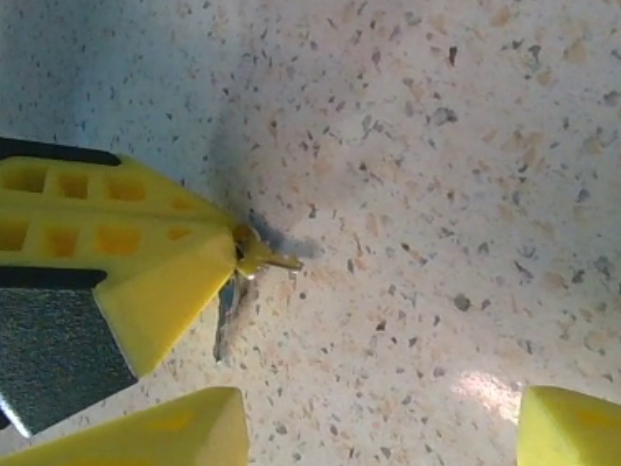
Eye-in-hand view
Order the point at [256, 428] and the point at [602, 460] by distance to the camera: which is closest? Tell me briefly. The point at [602, 460] is in front.
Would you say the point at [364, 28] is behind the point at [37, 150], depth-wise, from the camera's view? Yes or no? No.
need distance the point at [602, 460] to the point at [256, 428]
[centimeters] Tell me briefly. About 12.6 centimeters.
